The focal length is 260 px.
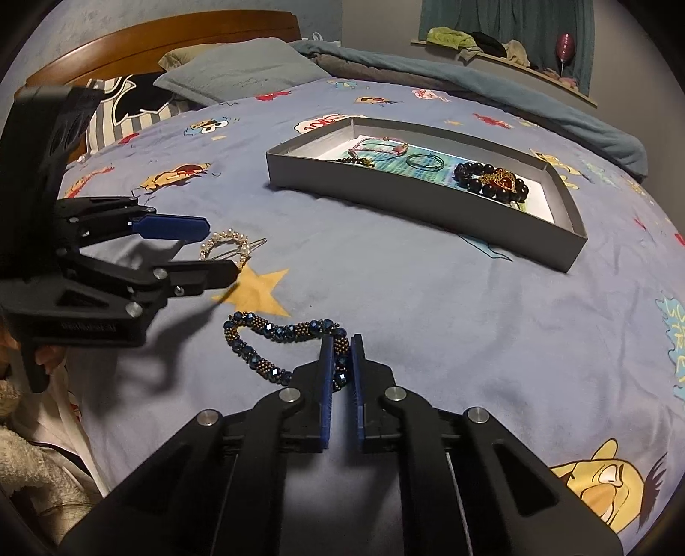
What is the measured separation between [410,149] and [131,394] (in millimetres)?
387

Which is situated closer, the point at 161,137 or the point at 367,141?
the point at 367,141

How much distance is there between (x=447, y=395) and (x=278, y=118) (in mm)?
542

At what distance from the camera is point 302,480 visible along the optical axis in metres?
0.086

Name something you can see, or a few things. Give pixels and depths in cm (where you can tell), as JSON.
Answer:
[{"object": "wooden headboard", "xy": [171, 30]}, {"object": "blue-and-bronze beaded bracelet", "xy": [274, 331]}, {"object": "tray", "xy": [428, 205], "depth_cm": 18.5}]

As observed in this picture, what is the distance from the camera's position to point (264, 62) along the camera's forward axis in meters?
0.755

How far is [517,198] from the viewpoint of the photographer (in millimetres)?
216

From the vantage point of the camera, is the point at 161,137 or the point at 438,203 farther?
the point at 161,137

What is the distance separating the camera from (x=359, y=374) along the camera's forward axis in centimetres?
9.1

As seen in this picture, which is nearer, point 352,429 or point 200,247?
point 352,429

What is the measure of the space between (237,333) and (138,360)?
0.072 metres

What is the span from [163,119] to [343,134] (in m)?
0.758

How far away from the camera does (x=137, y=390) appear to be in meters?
0.110

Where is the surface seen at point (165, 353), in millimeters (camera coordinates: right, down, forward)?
(-103, 43, 127)

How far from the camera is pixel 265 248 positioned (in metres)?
0.175

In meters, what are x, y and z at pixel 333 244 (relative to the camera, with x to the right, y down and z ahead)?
(-0.004, -0.024, 0.176)

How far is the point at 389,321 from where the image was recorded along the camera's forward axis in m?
0.130

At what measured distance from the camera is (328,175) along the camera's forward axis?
0.212m
